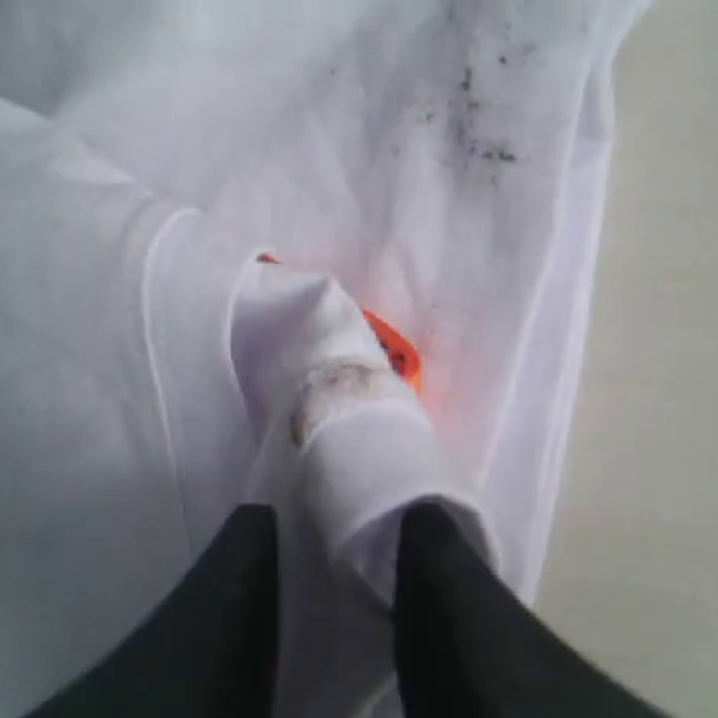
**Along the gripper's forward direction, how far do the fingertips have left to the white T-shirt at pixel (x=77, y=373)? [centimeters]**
Looks like 3.8 cm.

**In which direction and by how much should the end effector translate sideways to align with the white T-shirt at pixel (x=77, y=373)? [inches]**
My estimate is 1.9 in to the left.

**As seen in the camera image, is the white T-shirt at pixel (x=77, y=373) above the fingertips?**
Yes.

